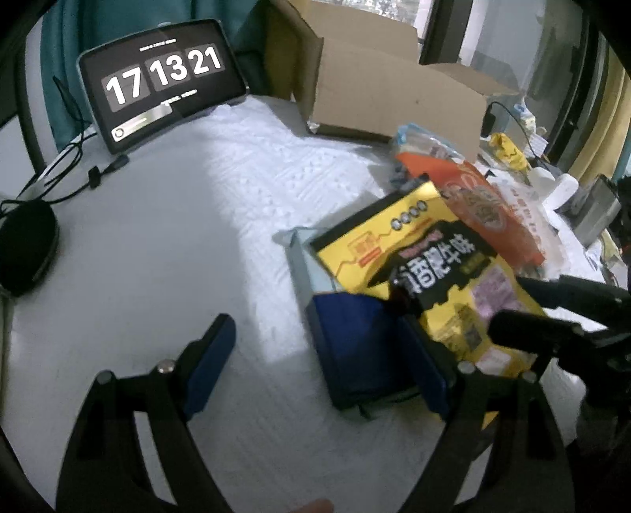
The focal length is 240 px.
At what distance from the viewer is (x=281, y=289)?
145 millimetres

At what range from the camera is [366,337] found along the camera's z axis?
0.373ft

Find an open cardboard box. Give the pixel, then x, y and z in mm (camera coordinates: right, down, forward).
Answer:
(394, 91), at (98, -198, 227)

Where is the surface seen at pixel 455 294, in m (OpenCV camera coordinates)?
(0.077, 0.020, 0.113)

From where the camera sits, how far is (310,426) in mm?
98

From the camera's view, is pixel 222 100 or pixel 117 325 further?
pixel 222 100

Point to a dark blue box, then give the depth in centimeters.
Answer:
(363,347), 11.0 centimeters

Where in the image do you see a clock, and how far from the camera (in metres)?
[166,75], 0.219 metres

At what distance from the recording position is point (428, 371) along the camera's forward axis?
7.8 centimetres

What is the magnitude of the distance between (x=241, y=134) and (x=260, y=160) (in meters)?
0.072

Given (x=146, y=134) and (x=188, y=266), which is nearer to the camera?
(x=188, y=266)

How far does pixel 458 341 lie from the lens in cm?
10.0

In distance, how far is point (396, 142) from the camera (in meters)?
0.234

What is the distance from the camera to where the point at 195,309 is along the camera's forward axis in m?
0.127

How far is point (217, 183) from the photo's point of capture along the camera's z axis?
0.653 feet

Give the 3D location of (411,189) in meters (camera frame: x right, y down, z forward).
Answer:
(0.068, -0.046, 0.151)

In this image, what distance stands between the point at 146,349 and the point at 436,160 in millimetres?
288

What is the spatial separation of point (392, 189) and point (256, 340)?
197 mm

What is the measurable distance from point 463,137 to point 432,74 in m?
0.105

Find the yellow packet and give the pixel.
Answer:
[434, 268]

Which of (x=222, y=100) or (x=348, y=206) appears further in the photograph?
(x=222, y=100)
